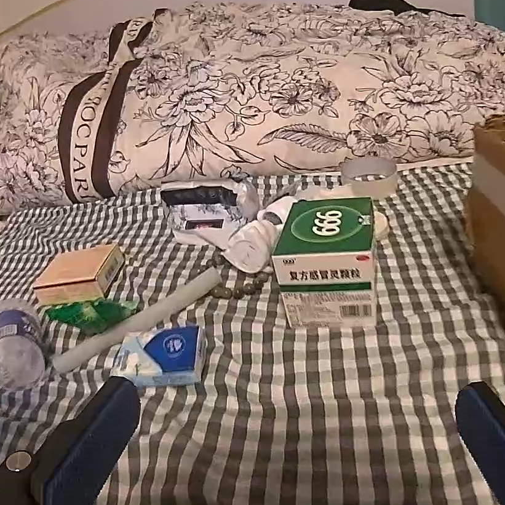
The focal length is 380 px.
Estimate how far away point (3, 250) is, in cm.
51.1
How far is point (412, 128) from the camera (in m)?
0.558
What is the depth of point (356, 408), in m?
0.252
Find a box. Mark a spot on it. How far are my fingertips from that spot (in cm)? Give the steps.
Where the fingertips would meet: pixel (303, 377), depth: about 12.9 cm
Box: pixel (322, 254), depth: about 27.6 cm
Forward = object depth - fingertip depth = 27.6 - 12.9 = 14.7 cm
Right of the fingertips: about 1.5 cm
Down from the fingertips: about -4.9 cm
Straight-line distance = sqrt(forward^2 + right^2 + down^2) = sqrt(14.7^2 + 1.5^2 + (-4.9)^2) = 15.6 cm
